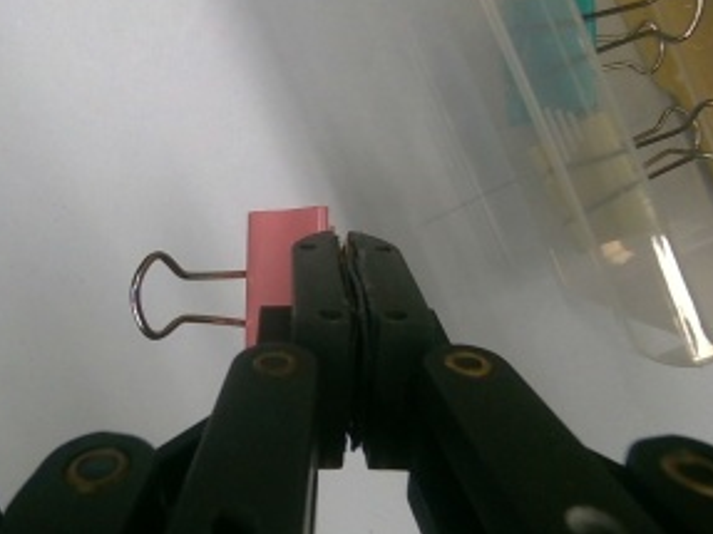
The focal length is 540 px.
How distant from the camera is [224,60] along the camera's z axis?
21.3 cm

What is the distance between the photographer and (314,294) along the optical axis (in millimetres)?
87

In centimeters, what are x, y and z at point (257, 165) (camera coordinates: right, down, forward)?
(-4.1, -4.2, 21.7)

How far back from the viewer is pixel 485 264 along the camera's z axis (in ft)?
0.745

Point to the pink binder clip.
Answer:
(284, 269)

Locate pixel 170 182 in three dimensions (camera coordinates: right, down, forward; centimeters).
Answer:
(-7.6, -3.5, 21.4)

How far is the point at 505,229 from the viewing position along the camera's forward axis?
0.227m

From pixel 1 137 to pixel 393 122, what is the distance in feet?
0.528

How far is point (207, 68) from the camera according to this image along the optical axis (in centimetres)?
21.2

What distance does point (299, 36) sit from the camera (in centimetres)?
21.5

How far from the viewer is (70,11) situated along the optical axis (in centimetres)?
20.6

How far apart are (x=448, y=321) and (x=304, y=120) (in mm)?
101

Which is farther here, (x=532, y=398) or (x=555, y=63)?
(x=555, y=63)

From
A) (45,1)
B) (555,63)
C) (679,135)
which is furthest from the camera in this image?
(679,135)

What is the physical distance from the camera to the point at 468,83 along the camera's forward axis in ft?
0.729

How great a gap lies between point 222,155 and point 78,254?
73mm

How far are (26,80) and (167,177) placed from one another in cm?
7.0

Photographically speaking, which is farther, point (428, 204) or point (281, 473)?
point (428, 204)
